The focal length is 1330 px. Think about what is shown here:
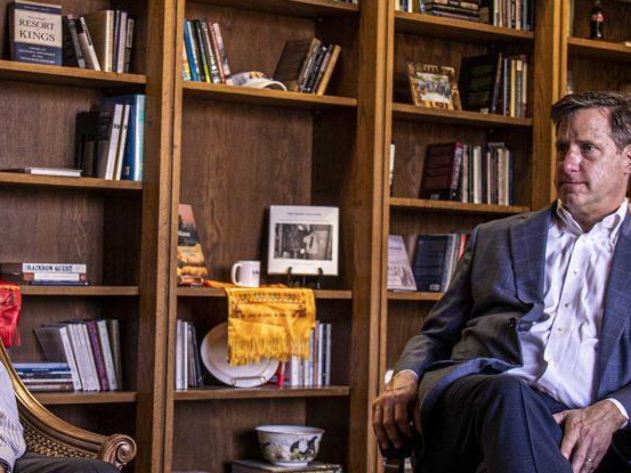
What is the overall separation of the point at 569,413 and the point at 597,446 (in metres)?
0.08

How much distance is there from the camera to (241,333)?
4430 mm

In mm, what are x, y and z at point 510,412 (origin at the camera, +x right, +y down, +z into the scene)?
(356, 322, 2473)

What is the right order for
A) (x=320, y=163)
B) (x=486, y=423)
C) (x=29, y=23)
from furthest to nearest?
(x=320, y=163) > (x=29, y=23) > (x=486, y=423)

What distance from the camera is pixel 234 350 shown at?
442 cm

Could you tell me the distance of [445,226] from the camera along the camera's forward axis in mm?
5373

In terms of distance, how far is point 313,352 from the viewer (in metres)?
4.81

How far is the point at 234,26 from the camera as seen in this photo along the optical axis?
15.8 feet

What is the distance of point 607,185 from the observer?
3.00 metres

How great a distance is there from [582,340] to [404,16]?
7.28 ft

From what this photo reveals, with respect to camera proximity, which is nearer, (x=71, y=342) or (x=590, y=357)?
(x=590, y=357)

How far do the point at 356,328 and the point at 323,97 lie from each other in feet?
2.73

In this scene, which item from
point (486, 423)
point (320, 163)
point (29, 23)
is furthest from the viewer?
point (320, 163)

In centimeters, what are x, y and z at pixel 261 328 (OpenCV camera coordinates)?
(-18, 31, 448)

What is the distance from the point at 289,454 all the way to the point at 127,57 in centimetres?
148

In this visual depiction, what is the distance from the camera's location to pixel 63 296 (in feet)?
14.5

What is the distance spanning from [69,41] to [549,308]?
6.71 ft

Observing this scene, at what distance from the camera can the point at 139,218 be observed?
14.4ft

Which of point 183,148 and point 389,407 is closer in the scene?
point 389,407

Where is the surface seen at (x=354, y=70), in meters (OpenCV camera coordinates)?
(0.14, -0.60, 4.84)

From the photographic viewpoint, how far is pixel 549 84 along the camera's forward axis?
5.18m

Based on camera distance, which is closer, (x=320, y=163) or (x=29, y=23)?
(x=29, y=23)

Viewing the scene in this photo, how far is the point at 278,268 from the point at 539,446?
7.82ft
